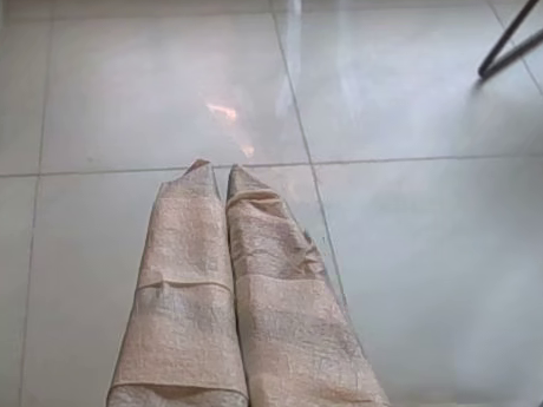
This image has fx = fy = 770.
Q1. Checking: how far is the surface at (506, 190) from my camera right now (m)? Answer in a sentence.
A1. It's 1.62 m away.

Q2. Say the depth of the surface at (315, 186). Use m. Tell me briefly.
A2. Looks like 1.58 m.

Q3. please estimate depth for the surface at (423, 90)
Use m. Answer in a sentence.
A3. Its depth is about 1.80 m.

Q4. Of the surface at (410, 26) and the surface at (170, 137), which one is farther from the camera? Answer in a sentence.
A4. The surface at (410, 26) is the more distant one.

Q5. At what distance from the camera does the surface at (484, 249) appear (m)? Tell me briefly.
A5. Estimated at 1.51 m.

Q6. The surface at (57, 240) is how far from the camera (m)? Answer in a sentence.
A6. The depth is 1.43 m.

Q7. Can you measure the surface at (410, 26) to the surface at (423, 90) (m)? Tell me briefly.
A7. Looks like 0.23 m.

